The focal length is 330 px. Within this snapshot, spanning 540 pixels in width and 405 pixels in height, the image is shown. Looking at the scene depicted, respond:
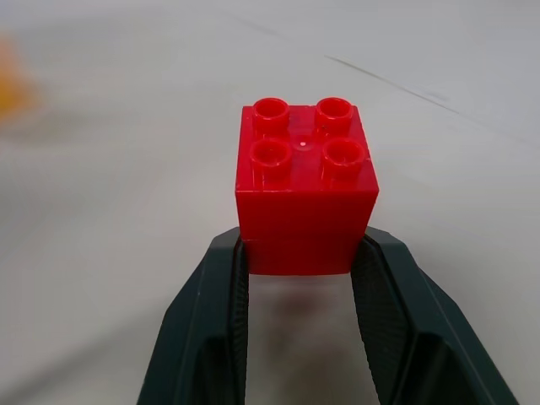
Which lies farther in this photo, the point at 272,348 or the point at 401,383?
the point at 272,348

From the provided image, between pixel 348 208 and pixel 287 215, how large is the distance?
1.4cm

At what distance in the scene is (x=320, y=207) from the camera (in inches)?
2.93

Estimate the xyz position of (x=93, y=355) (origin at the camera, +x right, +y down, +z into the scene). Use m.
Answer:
(-0.049, 0.044, 0.093)

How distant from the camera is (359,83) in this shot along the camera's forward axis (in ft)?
0.68

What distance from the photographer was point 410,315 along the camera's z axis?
6.0cm

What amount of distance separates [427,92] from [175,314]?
20.0cm

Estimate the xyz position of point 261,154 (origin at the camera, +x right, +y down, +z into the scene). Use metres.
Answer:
(-0.001, -0.010, 0.075)

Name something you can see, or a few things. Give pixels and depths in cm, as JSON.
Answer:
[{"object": "red cube", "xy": [305, 198], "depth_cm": 7.3}]

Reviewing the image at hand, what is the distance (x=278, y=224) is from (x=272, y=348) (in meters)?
0.04

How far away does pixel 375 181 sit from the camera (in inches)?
2.85

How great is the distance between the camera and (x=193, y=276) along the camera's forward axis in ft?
0.23

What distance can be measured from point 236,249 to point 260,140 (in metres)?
0.03

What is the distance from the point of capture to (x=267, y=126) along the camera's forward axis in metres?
0.08

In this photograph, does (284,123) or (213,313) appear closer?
(213,313)

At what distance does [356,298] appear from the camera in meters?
0.08

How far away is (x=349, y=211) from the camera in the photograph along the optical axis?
75 millimetres

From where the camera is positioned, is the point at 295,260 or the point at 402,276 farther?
the point at 295,260
